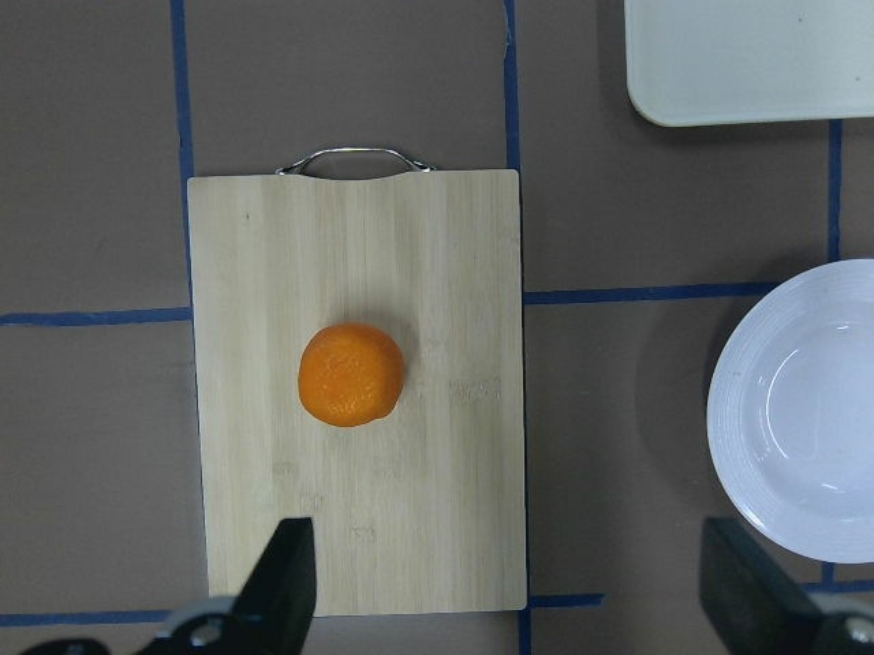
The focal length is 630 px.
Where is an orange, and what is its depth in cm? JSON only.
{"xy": [351, 375], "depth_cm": 41.2}
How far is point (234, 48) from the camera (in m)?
0.458
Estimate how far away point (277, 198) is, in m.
0.458
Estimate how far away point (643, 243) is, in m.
0.472
